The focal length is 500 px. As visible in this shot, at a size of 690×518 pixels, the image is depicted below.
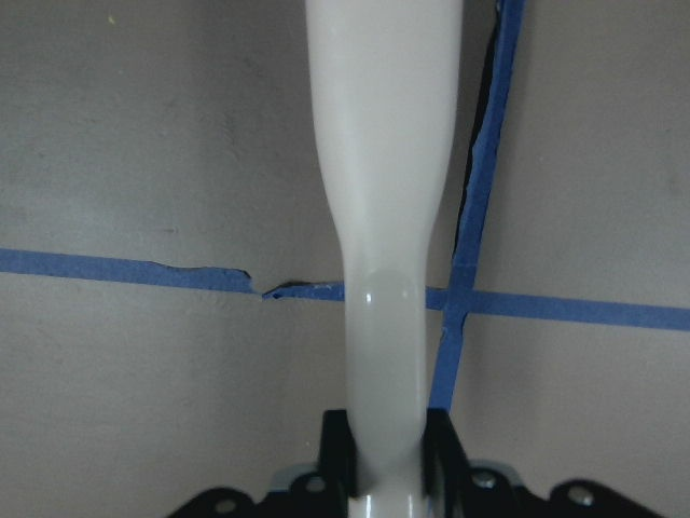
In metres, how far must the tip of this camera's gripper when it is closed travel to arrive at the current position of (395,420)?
0.029

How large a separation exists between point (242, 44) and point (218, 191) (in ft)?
0.172

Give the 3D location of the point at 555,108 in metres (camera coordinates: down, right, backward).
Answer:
(-0.054, 0.074, -0.176)

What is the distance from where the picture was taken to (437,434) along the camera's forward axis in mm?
141

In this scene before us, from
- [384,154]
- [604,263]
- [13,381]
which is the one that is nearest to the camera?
[384,154]

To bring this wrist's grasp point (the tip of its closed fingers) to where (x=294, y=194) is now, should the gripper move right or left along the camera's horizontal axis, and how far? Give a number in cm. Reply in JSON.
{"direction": "left", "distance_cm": 3.2}

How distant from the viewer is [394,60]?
0.125 m

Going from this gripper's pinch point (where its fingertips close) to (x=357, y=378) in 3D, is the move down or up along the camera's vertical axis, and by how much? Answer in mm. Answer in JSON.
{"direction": "up", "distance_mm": 26}

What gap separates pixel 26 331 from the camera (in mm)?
210

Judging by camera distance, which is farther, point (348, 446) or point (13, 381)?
point (13, 381)

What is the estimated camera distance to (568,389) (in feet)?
0.705

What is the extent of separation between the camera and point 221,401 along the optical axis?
0.722ft

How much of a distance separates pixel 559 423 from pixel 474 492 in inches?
5.18

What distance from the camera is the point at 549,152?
7.14 inches

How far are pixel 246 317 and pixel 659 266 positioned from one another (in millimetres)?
166

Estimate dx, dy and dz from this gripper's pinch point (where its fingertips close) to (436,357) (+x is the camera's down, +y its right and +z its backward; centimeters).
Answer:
(-1.7, 2.5, -5.0)

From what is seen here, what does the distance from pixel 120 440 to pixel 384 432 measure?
15.1 cm

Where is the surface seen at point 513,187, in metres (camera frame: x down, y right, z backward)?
(-0.027, 0.062, -0.186)

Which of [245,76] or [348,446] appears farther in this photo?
[245,76]

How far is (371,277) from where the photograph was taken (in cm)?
13.2

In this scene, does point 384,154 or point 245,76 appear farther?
point 245,76

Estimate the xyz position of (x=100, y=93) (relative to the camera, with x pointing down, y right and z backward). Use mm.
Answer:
(-60, -87, -177)

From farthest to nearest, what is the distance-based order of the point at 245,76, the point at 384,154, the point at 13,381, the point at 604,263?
the point at 13,381, the point at 604,263, the point at 245,76, the point at 384,154

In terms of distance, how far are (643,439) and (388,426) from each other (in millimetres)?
154

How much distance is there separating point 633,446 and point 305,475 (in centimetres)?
18.0

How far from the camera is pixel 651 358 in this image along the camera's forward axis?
0.688 feet

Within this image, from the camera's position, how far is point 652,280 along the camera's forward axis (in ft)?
0.649
